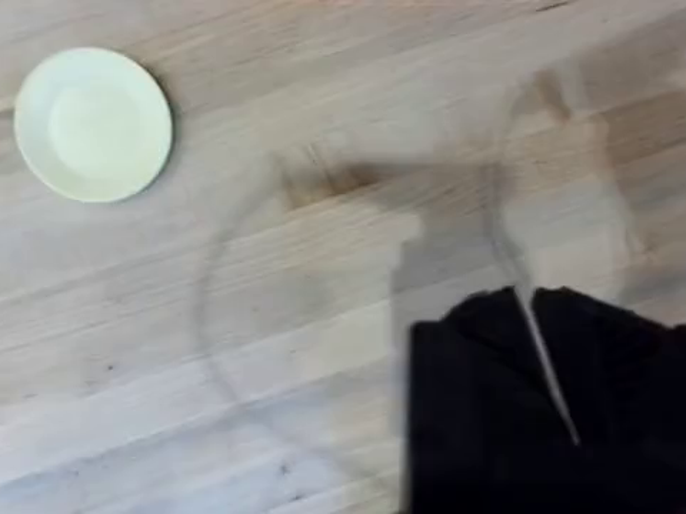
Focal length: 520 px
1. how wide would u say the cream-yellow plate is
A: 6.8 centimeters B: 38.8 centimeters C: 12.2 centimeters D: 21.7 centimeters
C
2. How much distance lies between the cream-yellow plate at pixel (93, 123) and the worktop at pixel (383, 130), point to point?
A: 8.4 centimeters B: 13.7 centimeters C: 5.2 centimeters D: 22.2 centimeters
D
